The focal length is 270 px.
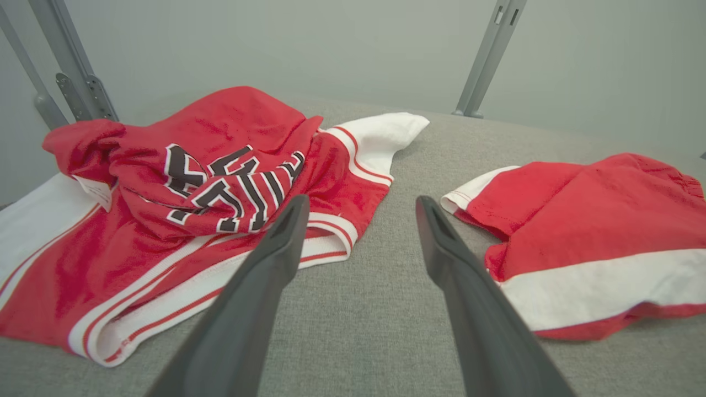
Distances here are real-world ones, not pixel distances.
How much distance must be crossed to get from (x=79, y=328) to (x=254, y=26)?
0.658 metres

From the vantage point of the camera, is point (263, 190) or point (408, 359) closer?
point (408, 359)

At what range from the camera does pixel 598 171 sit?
0.258m

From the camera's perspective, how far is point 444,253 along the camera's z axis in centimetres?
7.7

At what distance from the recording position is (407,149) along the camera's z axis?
0.314m

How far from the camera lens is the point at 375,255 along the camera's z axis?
0.668ft

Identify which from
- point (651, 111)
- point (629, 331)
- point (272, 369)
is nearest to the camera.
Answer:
point (272, 369)

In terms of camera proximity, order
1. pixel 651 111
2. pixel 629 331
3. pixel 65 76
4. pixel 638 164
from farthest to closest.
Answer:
1. pixel 651 111
2. pixel 65 76
3. pixel 638 164
4. pixel 629 331

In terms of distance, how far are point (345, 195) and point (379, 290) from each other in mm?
86

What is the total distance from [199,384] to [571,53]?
3.074ft

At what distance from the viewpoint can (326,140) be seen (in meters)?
0.224

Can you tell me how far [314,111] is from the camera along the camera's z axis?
37.1cm

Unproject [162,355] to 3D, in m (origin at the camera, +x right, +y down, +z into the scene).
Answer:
(-0.106, 0.093, 0.144)

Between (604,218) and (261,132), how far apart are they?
0.308m

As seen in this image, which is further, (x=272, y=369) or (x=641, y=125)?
(x=641, y=125)

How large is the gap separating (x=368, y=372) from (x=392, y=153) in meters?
0.199

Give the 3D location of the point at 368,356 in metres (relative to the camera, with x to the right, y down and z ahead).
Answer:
(0.009, 0.099, 0.158)

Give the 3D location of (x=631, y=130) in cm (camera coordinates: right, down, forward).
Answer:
(89.5, -18.8, 82.4)

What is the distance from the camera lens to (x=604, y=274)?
6.81 inches

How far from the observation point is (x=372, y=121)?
249 millimetres

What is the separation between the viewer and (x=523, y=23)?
0.625m

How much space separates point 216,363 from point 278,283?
2.5 centimetres
